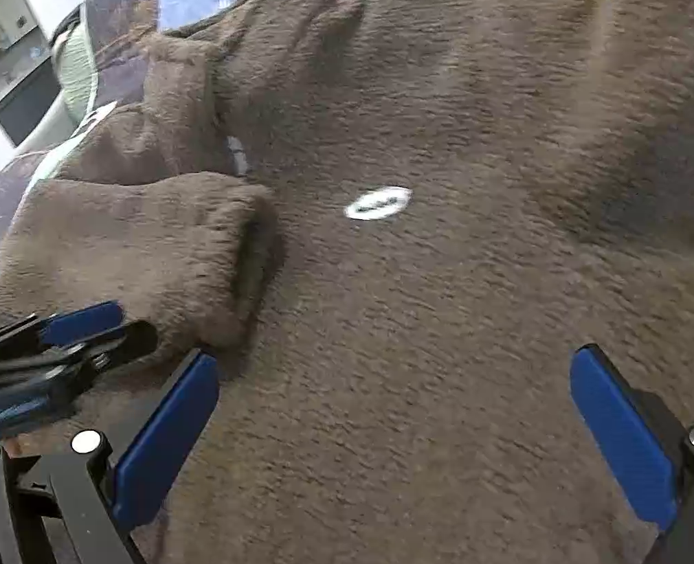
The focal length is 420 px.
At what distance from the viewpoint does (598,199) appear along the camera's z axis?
0.156 meters

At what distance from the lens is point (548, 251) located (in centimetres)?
17.7

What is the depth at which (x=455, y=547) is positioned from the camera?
5.14 inches

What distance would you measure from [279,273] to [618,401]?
22.0 centimetres

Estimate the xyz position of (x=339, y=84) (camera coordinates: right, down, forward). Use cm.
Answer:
(-0.7, -13.2, 26.4)

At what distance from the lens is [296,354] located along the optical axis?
0.742 feet

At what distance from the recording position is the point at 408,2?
0.765ft

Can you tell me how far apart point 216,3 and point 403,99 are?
971 mm

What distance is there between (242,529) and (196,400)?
0.112 meters

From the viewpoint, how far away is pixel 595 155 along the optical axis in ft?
0.499

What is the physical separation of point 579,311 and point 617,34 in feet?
0.414

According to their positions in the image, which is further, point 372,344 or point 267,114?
point 267,114

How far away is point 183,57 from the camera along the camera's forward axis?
0.295m

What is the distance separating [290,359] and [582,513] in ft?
0.524

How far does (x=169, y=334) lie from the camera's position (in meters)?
0.221

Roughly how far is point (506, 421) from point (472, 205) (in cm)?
11.5

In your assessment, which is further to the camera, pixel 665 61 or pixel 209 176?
pixel 209 176

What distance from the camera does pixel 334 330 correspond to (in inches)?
8.81

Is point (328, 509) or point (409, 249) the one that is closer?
point (328, 509)

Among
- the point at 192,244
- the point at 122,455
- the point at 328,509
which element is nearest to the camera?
the point at 122,455

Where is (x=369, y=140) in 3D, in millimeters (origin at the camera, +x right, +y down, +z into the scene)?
(14, -91, 265)

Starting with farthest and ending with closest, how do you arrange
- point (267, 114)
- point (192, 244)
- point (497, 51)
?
point (267, 114)
point (192, 244)
point (497, 51)

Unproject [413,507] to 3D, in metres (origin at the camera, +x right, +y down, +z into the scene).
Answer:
(0.023, 0.090, 0.150)
